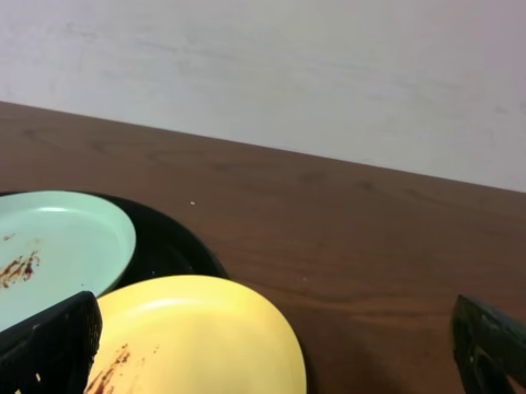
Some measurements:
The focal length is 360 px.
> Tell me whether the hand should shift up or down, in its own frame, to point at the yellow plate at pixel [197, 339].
Down.
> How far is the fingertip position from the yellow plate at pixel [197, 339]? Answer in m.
~0.182 m.
